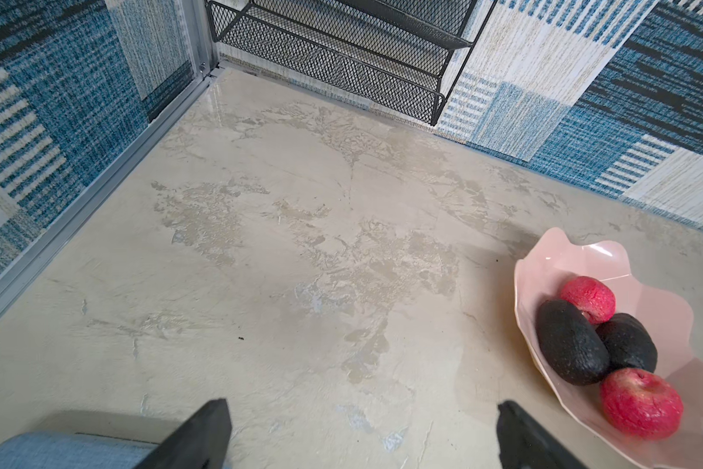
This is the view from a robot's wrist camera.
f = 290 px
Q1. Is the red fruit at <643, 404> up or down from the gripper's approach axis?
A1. For pointing at the red fruit at <643, 404>, the required vertical shift in the end effector's frame is down.

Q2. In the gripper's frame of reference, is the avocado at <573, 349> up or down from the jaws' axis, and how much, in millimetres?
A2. In the tool frame, the vertical correction needed to align with the avocado at <573, 349> is 137 mm down.

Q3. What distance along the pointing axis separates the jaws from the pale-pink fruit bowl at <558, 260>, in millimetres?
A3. Still 278 mm.

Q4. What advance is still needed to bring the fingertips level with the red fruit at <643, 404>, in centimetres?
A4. About 11.5 cm along the axis.

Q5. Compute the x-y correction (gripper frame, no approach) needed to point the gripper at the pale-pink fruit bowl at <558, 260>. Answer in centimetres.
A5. Go 26.7 cm to the right and 9.8 cm down.

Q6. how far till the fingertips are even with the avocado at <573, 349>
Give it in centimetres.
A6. Approx. 16.8 cm.

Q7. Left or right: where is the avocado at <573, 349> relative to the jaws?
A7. My answer: right.

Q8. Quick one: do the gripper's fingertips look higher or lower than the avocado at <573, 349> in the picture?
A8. In the picture, the gripper's fingertips appear lower than the avocado at <573, 349>.

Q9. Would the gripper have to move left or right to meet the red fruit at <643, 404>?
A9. Right.

